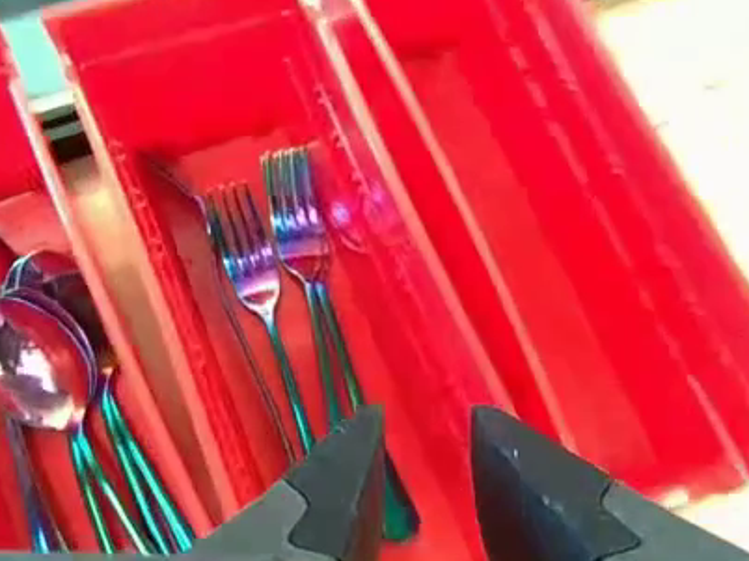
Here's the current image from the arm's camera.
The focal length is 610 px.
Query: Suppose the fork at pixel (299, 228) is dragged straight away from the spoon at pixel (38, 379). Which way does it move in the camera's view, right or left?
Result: right
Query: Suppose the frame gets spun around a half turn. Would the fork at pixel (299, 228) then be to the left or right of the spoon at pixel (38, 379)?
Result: left
